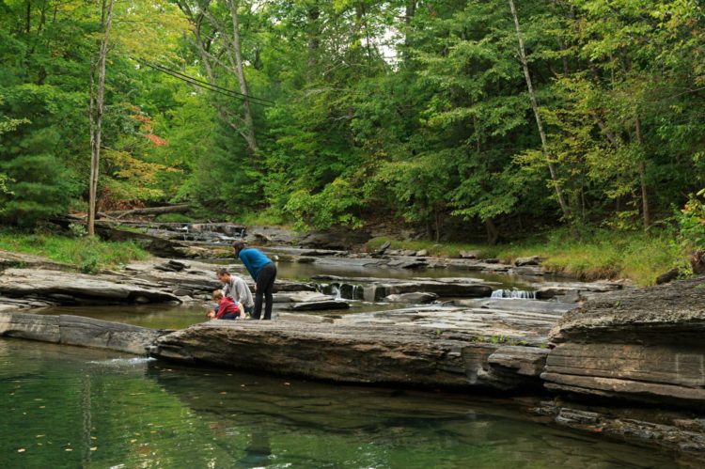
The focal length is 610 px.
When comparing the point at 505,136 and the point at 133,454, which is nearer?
the point at 133,454

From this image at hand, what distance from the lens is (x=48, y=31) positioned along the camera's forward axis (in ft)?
70.0

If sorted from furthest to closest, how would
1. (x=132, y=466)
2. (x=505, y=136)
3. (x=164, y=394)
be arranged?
1. (x=505, y=136)
2. (x=164, y=394)
3. (x=132, y=466)

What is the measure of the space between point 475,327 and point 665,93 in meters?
11.8

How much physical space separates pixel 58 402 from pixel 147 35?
56.0 ft

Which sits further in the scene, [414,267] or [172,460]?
[414,267]

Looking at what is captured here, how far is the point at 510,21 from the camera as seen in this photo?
26.8m

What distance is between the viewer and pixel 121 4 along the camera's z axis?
21281 millimetres

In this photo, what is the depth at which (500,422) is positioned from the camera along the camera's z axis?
659 cm

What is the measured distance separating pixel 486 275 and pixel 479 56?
407 inches

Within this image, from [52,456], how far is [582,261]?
18.8 meters

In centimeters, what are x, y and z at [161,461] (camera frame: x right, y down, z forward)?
(-166, 197, 529)

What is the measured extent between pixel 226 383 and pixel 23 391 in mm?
2452

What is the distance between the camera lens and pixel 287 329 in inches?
342

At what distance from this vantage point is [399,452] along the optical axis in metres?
5.68

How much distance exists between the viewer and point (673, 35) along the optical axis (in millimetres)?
14781

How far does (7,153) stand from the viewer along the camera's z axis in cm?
1836

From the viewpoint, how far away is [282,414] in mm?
6805

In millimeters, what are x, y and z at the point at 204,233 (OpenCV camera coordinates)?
(-8335, -53, 34406)

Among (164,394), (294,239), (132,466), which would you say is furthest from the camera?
(294,239)

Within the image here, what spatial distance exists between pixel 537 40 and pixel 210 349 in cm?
2146

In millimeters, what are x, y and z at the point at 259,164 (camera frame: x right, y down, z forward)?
(-6226, -4678, 41094)

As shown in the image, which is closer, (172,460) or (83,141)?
(172,460)
